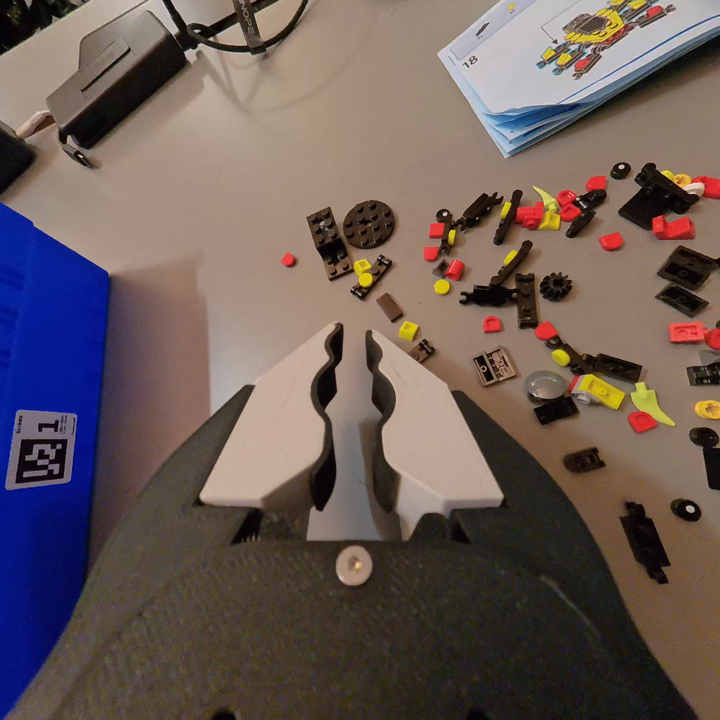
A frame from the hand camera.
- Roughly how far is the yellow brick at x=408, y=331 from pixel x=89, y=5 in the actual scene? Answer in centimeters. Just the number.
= 55.4
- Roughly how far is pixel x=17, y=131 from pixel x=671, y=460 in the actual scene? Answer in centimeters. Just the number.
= 55.6
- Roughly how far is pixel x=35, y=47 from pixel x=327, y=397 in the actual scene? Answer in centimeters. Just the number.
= 59.2
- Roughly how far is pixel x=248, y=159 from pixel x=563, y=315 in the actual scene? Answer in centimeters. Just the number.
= 23.7
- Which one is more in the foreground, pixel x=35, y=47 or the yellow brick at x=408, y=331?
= yellow brick at x=408, y=331
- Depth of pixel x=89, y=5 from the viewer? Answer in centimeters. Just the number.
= 34.9
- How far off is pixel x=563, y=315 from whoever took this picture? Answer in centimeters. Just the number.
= 14.7
